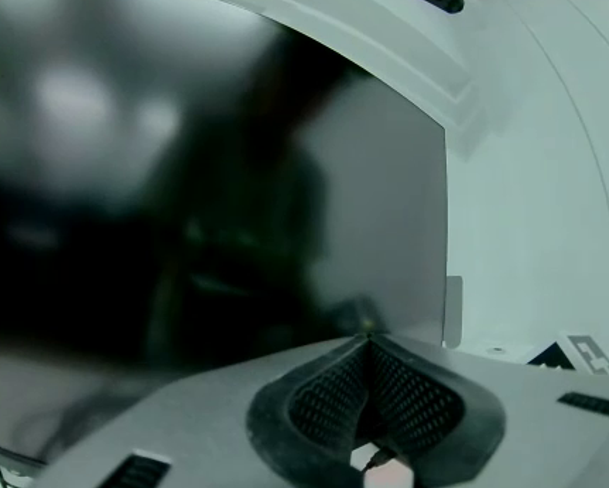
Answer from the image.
(1) As seen in the photo, which lies farther from the camera: the spot at (390, 128) or the spot at (242, 142)?
Solution: the spot at (390, 128)
(2) Roughly how far is the spot at (433, 334) from the spot at (242, 142) in the actual scene? No need to be exact.
Solution: 10 inches
(3) What's the 3D distance the spot at (390, 128) to the spot at (300, 236)? No need to be exact.
Solution: 6 inches
(4) i need the depth for the spot at (498, 64)
No need to be exact.
Solution: 23 inches
(5) distance camera the spot at (269, 51)
No need to be exact.
Solution: 5 inches
(6) Camera-to-spot at (452, 164) range? No need to be exact.
Solution: 28 inches
